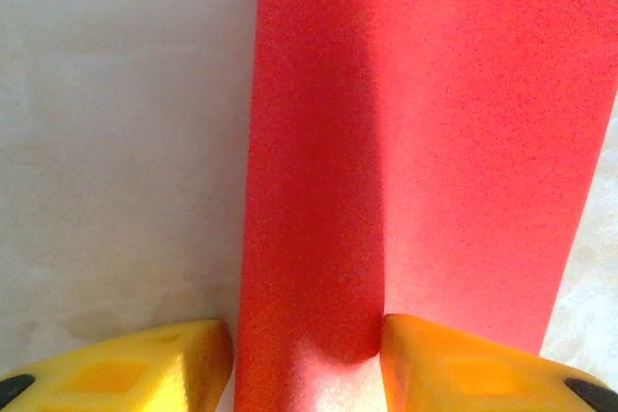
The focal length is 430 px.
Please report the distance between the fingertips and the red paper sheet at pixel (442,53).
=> 66 millimetres.
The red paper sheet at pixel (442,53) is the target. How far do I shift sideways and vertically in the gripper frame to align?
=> 28 millimetres right, 57 millimetres up.
